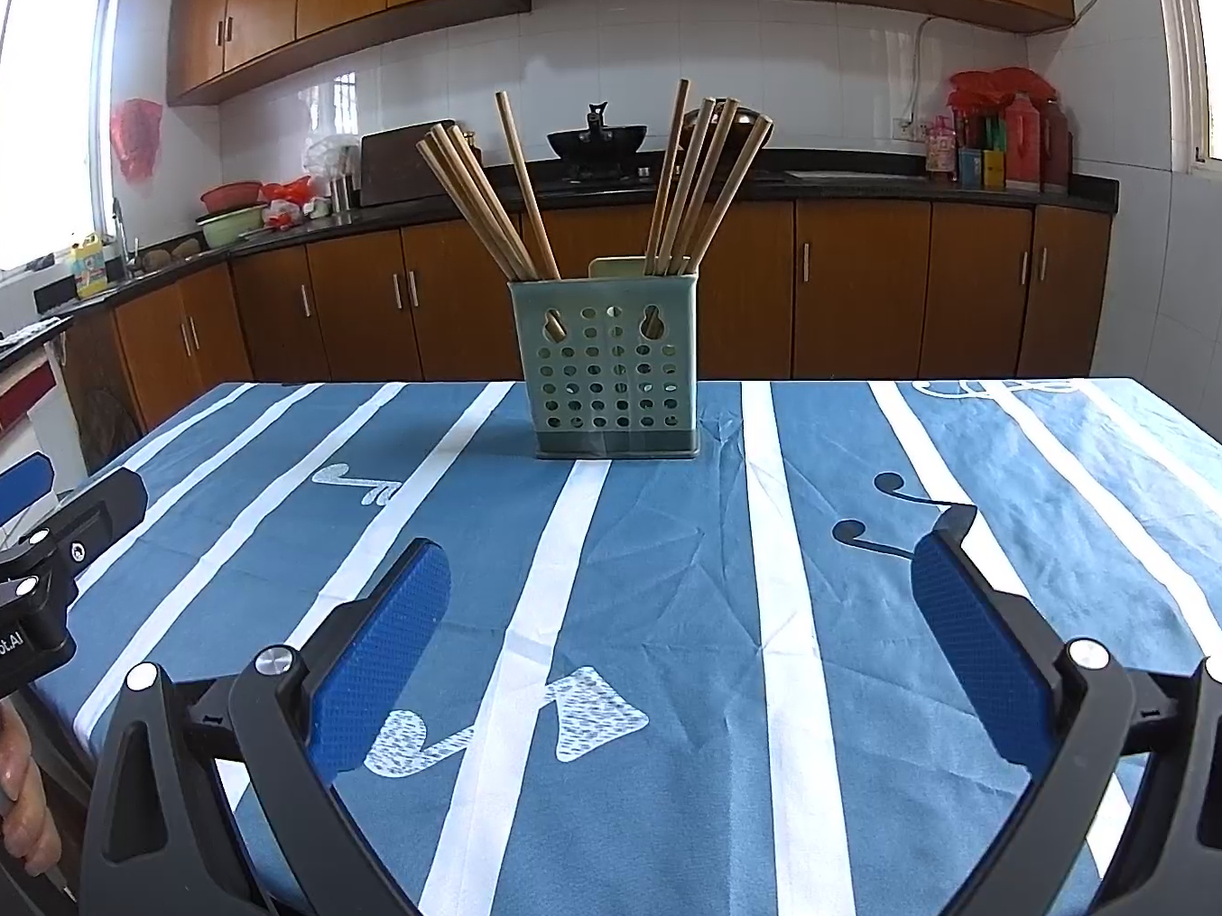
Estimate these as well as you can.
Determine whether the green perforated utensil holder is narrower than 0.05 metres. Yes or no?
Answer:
No.
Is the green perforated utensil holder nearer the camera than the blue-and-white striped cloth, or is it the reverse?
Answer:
blue-and-white striped cloth
